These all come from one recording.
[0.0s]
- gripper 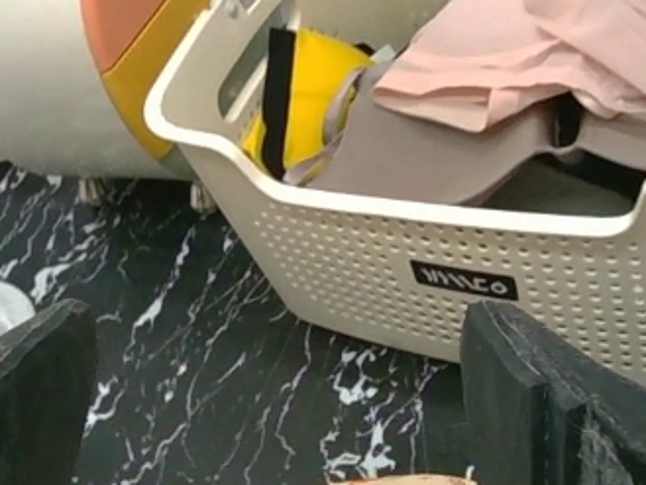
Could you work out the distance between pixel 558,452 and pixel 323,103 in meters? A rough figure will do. 0.49
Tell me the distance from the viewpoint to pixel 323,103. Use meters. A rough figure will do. 0.57
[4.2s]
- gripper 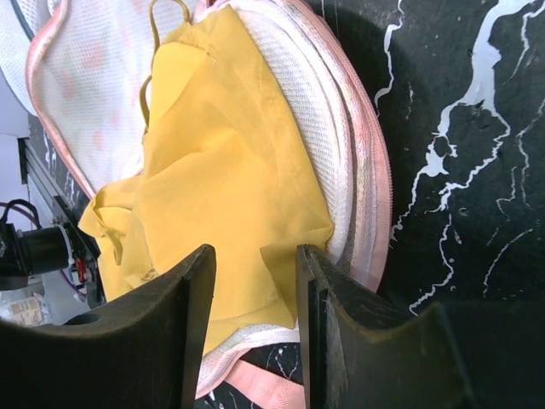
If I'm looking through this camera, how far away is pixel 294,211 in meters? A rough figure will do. 0.15
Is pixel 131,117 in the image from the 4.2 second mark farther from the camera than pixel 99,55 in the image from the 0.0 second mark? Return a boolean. False
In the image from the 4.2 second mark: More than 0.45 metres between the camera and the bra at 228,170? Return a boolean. False
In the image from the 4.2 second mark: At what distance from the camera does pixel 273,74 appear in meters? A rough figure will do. 0.15
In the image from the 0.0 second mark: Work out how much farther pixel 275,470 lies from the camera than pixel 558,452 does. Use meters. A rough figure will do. 0.43
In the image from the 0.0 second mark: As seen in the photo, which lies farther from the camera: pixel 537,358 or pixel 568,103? pixel 568,103
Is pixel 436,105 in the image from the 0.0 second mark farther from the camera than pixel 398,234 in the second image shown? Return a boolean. True
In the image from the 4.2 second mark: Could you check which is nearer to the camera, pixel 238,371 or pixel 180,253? pixel 180,253
